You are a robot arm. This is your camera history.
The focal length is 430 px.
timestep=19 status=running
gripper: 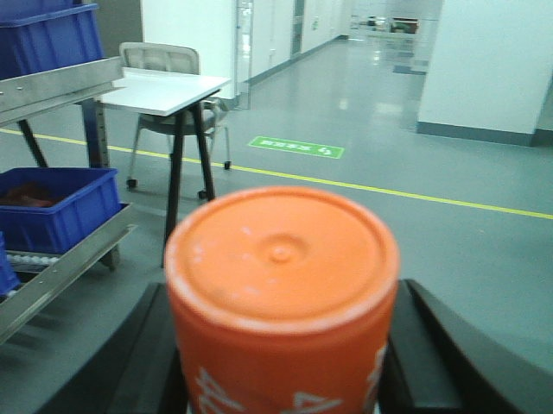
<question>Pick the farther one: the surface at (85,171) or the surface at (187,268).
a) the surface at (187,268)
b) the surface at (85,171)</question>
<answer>b) the surface at (85,171)</answer>
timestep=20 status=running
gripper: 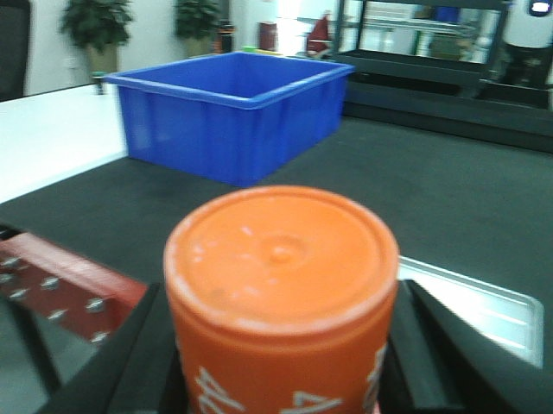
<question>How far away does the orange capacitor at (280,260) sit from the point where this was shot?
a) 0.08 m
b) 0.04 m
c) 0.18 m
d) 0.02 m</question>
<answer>a) 0.08 m</answer>
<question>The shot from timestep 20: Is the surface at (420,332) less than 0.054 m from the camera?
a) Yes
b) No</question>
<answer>b) No</answer>
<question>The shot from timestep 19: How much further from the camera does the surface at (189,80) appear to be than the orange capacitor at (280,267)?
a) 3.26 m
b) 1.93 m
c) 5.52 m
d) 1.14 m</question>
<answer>b) 1.93 m</answer>
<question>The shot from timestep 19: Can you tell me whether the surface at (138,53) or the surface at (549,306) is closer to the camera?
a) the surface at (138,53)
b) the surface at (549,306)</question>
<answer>b) the surface at (549,306)</answer>
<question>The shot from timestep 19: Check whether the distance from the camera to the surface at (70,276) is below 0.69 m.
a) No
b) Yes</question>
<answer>a) No</answer>
